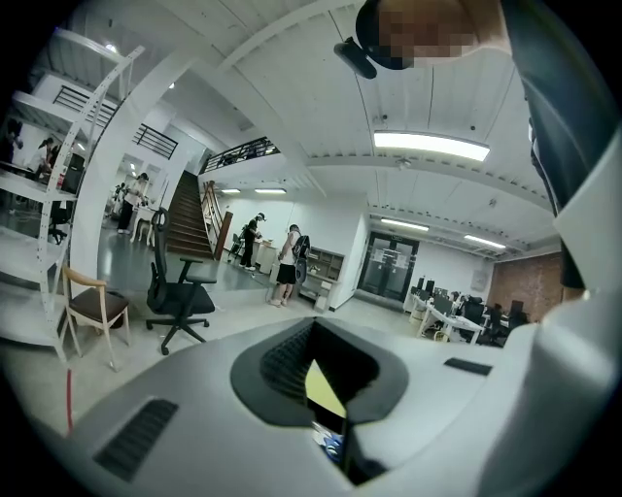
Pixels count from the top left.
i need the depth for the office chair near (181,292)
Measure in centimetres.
100.1 centimetres.
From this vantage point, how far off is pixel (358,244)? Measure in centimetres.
Somewhere near 349.9 centimetres.
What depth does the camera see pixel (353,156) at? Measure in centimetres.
199.2 centimetres or so.
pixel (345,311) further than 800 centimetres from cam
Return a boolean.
False
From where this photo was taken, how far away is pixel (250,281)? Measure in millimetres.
The camera is 2573 millimetres from pixel (250,281).
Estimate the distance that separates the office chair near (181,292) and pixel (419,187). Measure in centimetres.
The distance is about 357.1 centimetres.
